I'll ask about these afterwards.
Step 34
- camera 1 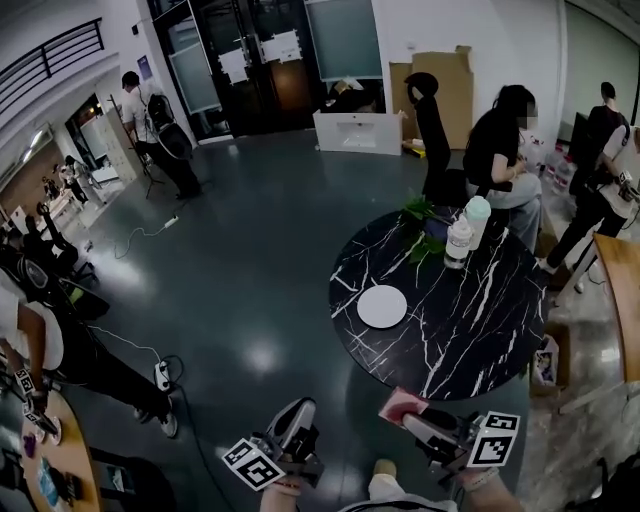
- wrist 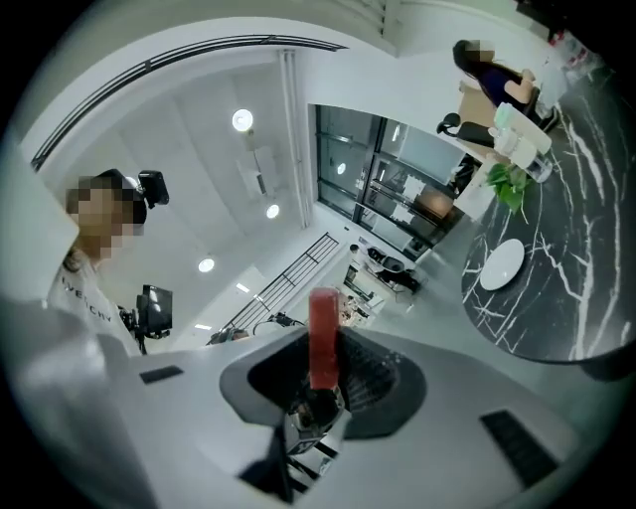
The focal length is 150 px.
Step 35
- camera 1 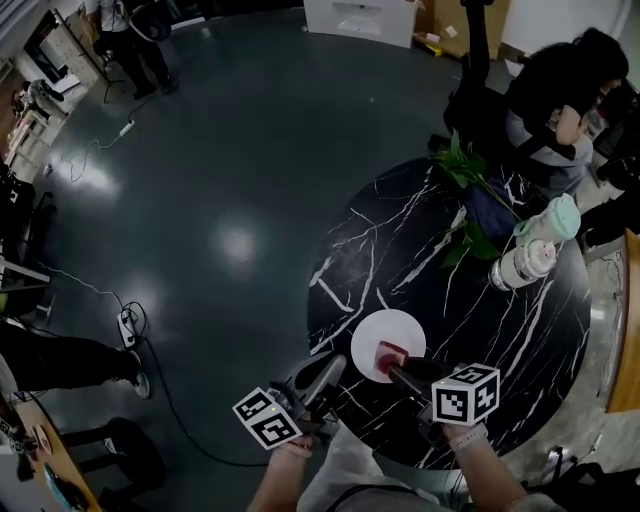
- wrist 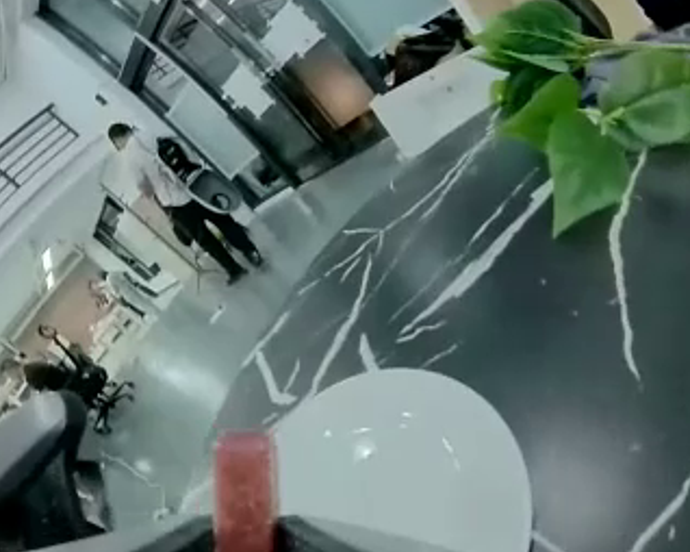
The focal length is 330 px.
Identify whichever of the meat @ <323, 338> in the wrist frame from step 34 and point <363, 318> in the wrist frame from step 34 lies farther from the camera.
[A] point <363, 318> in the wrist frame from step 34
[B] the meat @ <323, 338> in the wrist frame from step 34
A
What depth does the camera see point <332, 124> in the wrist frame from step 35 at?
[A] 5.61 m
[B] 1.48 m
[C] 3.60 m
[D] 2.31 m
C
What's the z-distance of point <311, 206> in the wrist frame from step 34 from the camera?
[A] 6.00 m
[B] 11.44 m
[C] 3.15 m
A
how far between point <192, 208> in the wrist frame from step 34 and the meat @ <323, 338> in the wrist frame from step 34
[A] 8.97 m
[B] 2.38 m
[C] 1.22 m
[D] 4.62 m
D
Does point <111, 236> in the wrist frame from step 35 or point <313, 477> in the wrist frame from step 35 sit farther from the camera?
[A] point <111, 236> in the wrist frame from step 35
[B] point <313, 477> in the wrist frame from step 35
A
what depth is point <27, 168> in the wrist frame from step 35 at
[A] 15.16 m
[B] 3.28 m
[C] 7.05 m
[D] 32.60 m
B
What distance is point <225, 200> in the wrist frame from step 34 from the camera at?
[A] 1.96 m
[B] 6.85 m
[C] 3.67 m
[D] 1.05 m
C
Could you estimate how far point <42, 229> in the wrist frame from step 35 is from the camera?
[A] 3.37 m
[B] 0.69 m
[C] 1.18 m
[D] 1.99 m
A
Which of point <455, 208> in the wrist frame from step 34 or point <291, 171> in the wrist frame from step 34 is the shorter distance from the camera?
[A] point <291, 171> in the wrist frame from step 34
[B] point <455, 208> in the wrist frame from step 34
B
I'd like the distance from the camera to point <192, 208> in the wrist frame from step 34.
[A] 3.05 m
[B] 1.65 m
A
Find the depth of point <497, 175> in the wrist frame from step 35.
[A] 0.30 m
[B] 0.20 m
A
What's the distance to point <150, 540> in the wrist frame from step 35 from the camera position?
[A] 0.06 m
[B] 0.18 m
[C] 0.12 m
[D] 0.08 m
A
